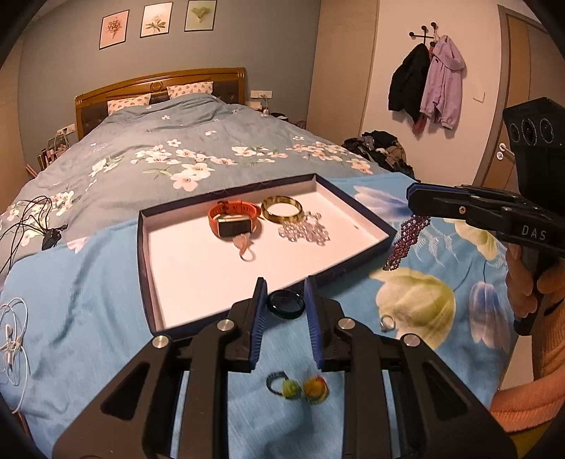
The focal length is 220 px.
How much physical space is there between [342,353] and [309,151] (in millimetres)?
879

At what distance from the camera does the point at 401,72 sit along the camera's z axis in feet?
3.848

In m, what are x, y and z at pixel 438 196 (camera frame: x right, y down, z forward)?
(0.105, -0.022, 0.121)

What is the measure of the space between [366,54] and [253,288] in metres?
2.249

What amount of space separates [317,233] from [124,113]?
6.309 feet

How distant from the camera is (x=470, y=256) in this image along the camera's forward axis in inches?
10.95

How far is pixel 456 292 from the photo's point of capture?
21.7cm

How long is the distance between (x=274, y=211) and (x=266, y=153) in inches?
22.16

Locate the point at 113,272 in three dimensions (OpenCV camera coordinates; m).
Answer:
(-0.203, 0.052, 0.195)

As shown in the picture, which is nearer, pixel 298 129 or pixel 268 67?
pixel 298 129

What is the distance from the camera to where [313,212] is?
33.7 centimetres

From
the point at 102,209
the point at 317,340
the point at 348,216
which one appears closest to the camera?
the point at 317,340

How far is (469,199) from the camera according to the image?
0.106m

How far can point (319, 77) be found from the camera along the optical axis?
82.60 inches

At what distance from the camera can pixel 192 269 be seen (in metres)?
0.222

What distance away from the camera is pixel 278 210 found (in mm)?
329
